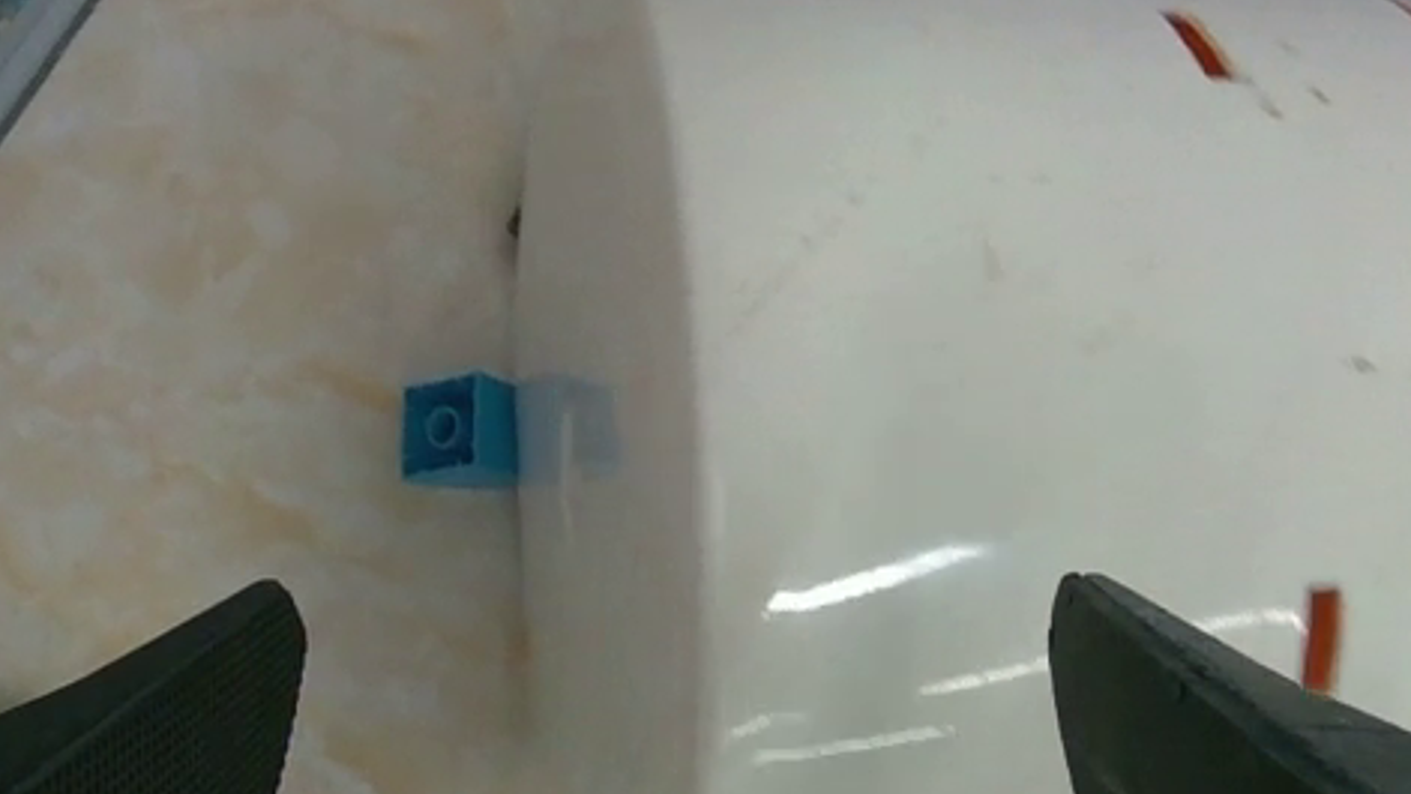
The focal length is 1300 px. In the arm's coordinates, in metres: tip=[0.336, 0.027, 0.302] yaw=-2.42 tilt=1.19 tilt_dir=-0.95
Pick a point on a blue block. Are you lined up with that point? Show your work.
Blue block: pixel (462, 435)
Going straight down, the gripper lands at: (446, 762)
Gap right in the image ≈ -0.004 m
Gap up in the image ≈ 0.100 m
Image right, in the arm's axes = (cos(yaw), sin(yaw)) = (cos(-2.42), sin(-2.42)) = (-0.751, -0.661)
Image up, in the arm's axes = (-sin(yaw), cos(yaw)) = (0.661, -0.751)
Move = gap right × image right + gap up × image up = -0.004 × (-0.751, -0.661) + 0.100 × (0.661, -0.751) = (0.069, -0.072) m
Target = tip + move = (0.336, 0.027) + (0.069, -0.072) = (0.405, -0.045) m
Length of the move = √(0.069² + (-0.072)²) = 0.100 m
Lined up (within 0.02 m)? 0.100 ≥ 0.02, so no
